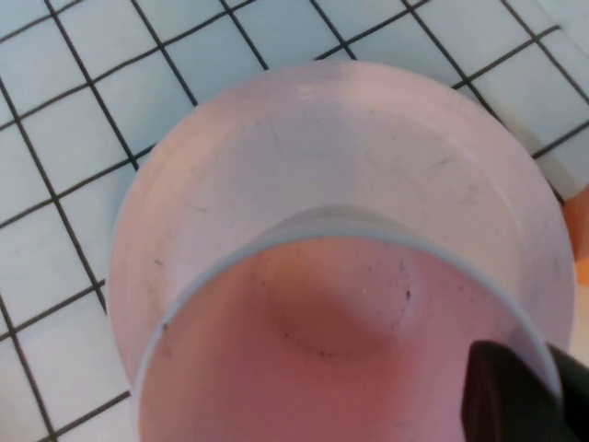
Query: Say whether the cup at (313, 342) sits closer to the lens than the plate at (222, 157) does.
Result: Yes.
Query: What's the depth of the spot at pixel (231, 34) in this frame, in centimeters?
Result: 28.6 centimeters.
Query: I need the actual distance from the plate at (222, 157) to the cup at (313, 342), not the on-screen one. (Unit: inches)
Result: 3.7 inches.
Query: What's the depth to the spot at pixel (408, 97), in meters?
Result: 0.253 meters.
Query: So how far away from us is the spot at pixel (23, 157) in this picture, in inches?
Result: 10.8 inches.
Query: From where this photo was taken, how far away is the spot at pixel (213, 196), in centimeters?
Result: 25.4 centimeters.
